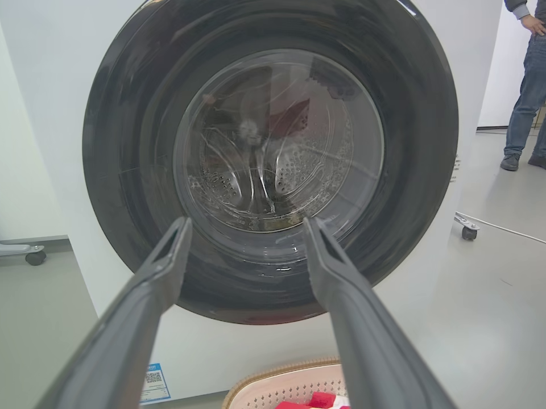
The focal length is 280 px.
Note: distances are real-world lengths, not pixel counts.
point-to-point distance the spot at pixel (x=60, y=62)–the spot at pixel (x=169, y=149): 14 cm.
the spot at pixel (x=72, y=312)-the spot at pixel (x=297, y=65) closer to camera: The spot at pixel (x=297, y=65).
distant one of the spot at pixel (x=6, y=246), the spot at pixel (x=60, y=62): The spot at pixel (x=6, y=246).
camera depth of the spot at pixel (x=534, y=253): 112 cm.
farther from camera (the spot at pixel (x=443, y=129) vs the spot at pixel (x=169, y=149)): The spot at pixel (x=443, y=129).
